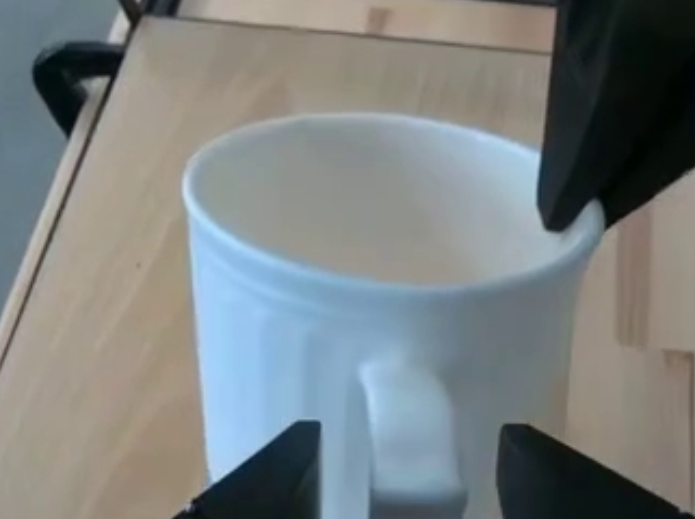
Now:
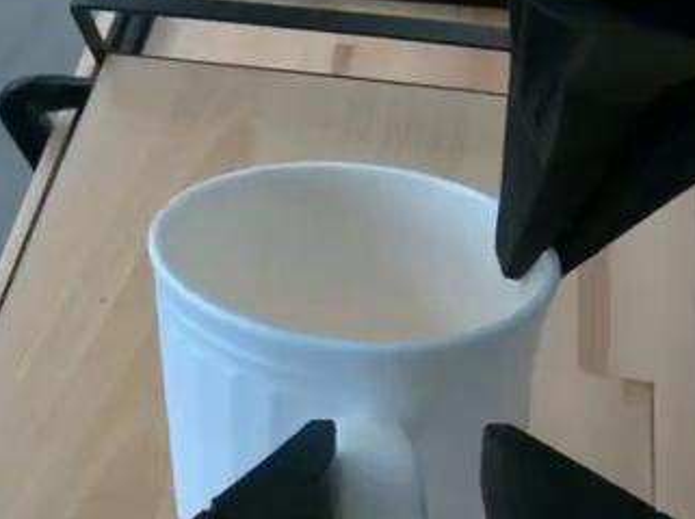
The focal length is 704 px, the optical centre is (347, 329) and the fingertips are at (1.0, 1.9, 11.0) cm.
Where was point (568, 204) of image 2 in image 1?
[616, 150]
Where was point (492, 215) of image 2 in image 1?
[534, 169]
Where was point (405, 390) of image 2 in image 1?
[441, 336]
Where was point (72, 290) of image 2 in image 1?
[107, 257]
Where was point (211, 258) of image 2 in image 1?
[244, 203]
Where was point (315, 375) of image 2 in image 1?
[349, 316]
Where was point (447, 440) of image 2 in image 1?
[482, 392]
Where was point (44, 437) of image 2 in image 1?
[80, 404]
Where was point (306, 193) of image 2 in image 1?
[343, 142]
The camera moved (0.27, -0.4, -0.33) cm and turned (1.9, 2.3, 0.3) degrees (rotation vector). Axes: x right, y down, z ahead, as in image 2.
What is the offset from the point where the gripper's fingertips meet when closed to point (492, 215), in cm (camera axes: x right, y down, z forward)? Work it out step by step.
In image 1: (534, 169)
Lens distortion: small
Without the rotation = (534, 169) rotated by (-1.9, -2.3, -0.3) degrees = (502, 194)
Parallax in y = 194 - 215 = -21 px
Pixels from centre = 194 - 329 = -135 px
Depth = (focal length * move down - pixels from centre * move ahead) / parallax = (704 * (-0.4) - (-135) * (-0.33)) / (-21) = (-281.6 - 44.55) / (-21) = -326.15 / (-21) = 15.5 cm
Right of the camera = (x - centre x) * depth / focal length = (492 - 347) * 15.5 / 704 = 3.2 cm
Down from the camera = (y - centre y) * depth / focal length = (215 - 329) * 15.5 / 704 = -2.5 cm
Offset = (right, down, depth) - fingertips = (3.2, -2.5, 15.5) - (1.0, 1.9, 11.0) = (2.2, -4.4, 4.5) cm
Between the fingers? no
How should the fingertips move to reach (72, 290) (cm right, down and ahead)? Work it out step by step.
In image 1: (107, 257)
Lens distortion: small
Without the rotation = (107, 257) rotated by (-1.9, -2.3, -0.3) degrees = (75, 281)
Parallax in y = 281 - 290 = -9 px, too small to triangulate
Depth by eye ≈ 26.9 cm
Right of the camera = (x - centre x) * depth / focal length = (72 - 347) * 26.9 / 704 = -10.5 cm
Down from the camera = (y - centre y) * depth / focal length = (290 - 329) * 26.9 / 704 = -1.5 cm
Offset = (right, down, depth) - fingertips = (-10.5, -1.5, 26.9) - (1.0, 1.9, 11.0) = (-11.5, -3.4, 15.9) cm
Between the fingers? no
